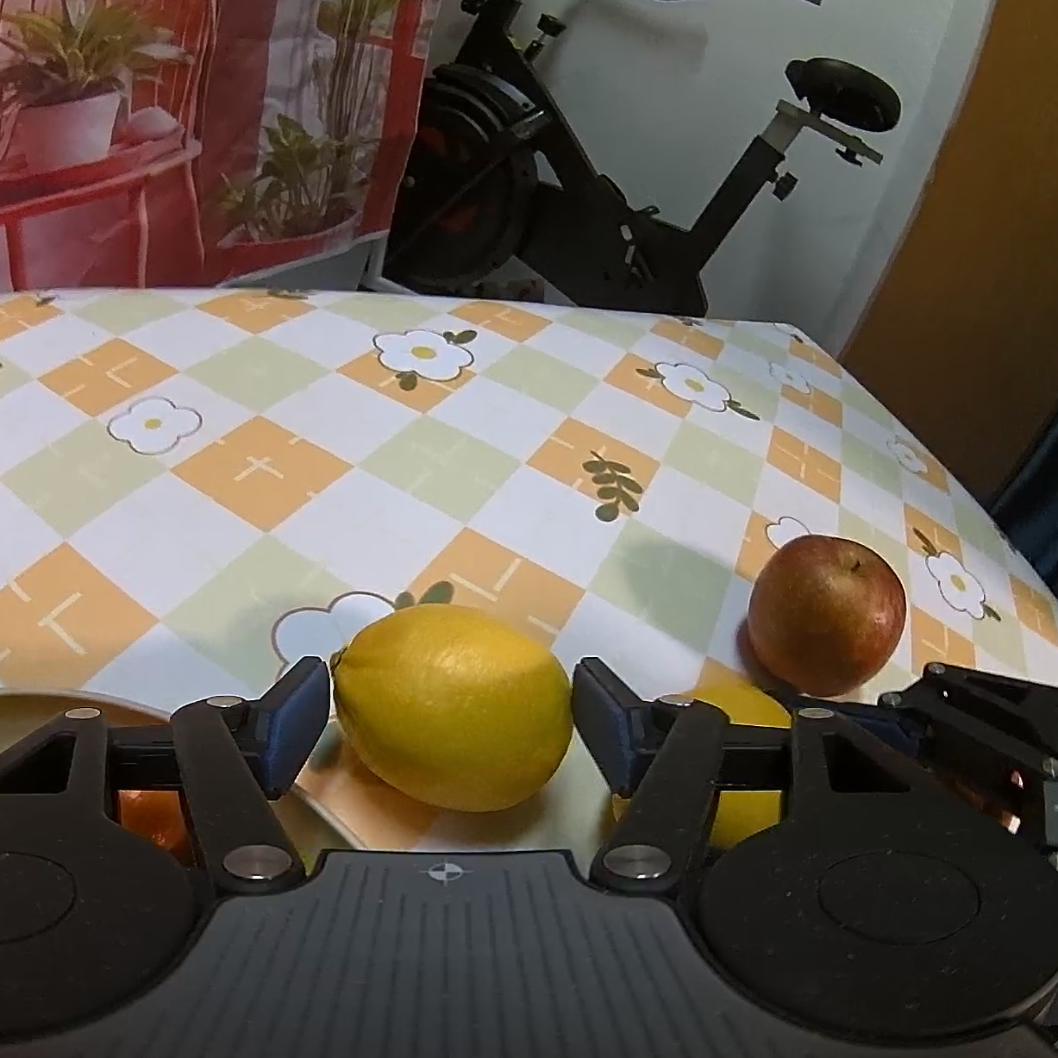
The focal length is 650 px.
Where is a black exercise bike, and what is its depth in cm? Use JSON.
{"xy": [476, 207], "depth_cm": 121.7}
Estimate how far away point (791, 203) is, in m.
1.107
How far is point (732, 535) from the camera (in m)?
0.296
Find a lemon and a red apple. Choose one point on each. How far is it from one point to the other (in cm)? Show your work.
Lemon: pixel (452, 705), depth: about 13.5 cm
Red apple: pixel (826, 612), depth: about 19.9 cm
Offset in the image plane: about 13.3 cm
Depth offset = 19.9 - 13.5 = 6.4 cm
Distance = sqrt(offset in the image plane^2 + depth offset^2) = sqrt(13.3^2 + 6.4^2) = 14.8 cm
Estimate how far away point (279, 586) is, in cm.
22.3
